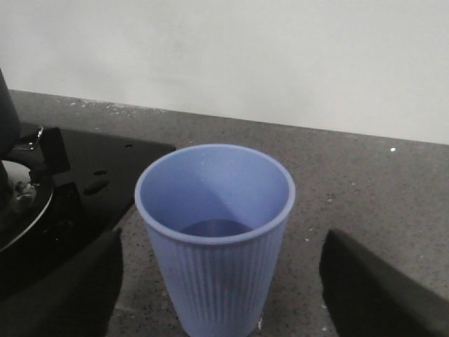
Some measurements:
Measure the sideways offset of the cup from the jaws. Lining my fingers up with the cup takes a sideways move of 0.3 in left.
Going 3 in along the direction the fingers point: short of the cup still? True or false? False
